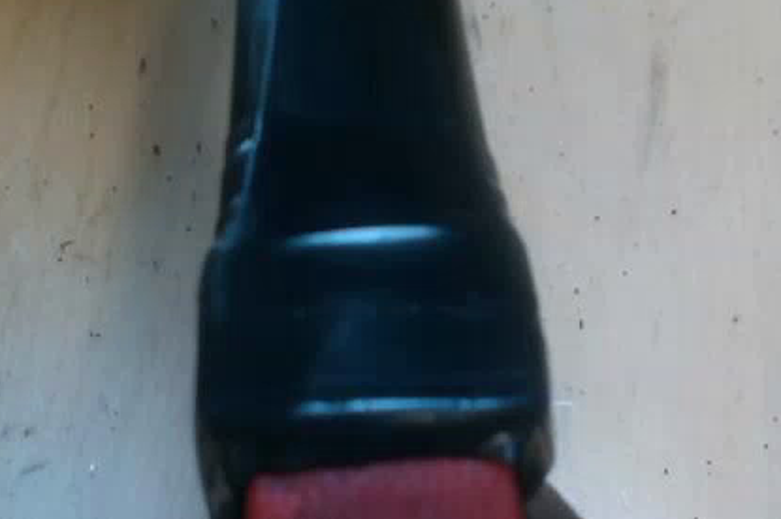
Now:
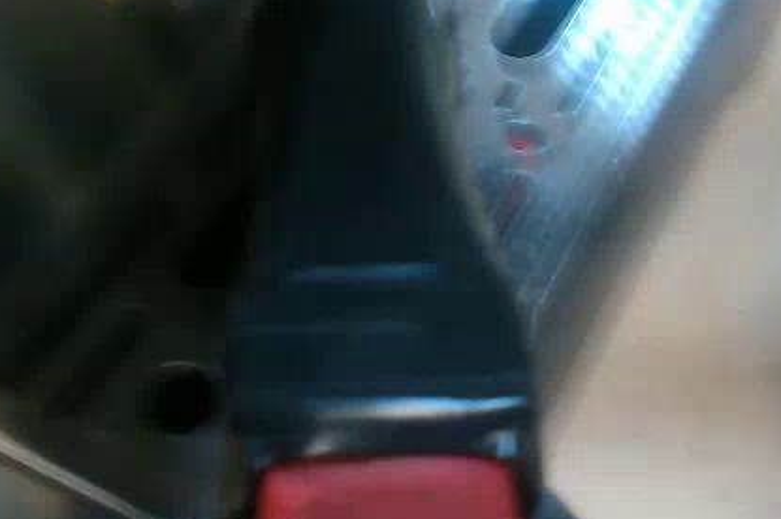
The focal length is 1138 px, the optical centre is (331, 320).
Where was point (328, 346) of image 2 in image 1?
moved
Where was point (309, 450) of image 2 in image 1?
moved
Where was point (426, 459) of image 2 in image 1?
moved
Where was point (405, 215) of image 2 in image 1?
moved
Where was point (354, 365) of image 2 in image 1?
moved
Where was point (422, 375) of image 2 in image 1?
moved
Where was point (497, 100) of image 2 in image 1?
out of view
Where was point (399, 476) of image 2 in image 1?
moved
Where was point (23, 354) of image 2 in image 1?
out of view
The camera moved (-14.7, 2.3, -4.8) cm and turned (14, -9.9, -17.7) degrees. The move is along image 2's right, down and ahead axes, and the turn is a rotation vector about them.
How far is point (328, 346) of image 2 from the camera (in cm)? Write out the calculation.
Same point in image 1: it moved, so can't triangulate
Depth: about 9.5 cm
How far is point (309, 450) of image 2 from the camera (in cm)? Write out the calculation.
Same point in image 1: it moved, so can't triangulate
Depth: about 9.0 cm
